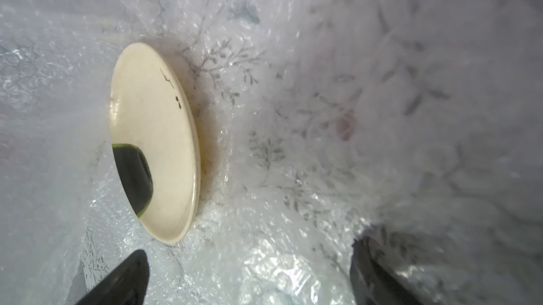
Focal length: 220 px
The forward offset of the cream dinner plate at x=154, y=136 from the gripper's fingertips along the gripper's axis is 11.5 centimeters.
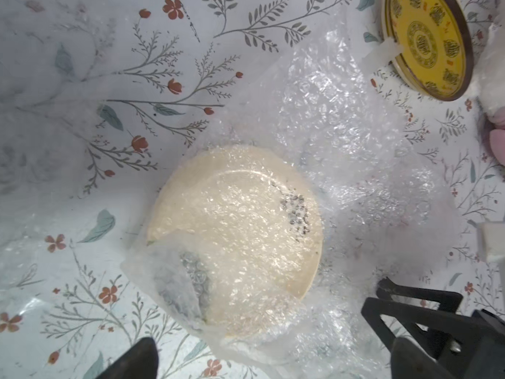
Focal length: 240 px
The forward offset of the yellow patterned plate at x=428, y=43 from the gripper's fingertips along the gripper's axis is 30.8 centimeters.
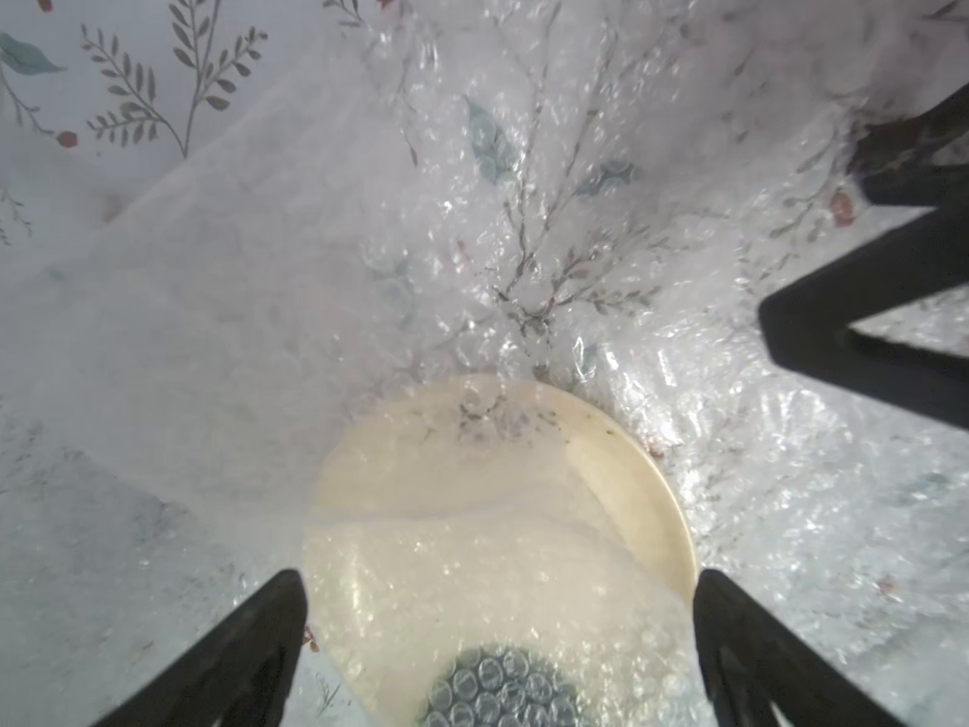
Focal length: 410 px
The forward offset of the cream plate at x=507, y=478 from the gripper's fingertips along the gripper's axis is 6.4 centimeters.
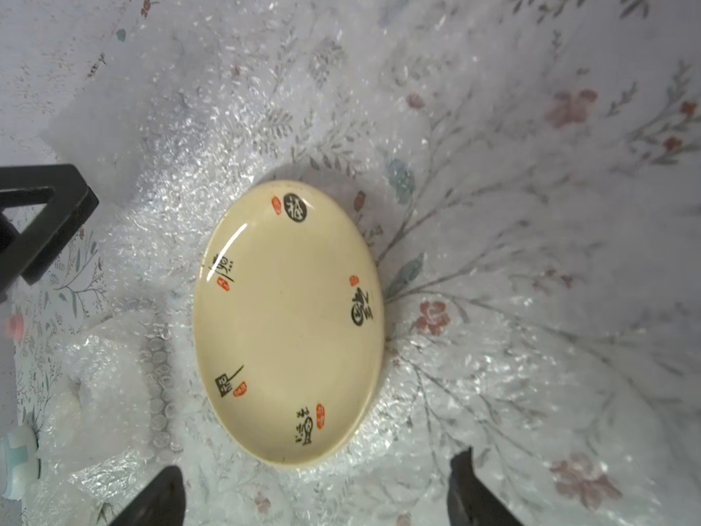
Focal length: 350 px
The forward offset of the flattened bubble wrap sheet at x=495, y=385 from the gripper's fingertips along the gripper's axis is 5.1 centimeters.
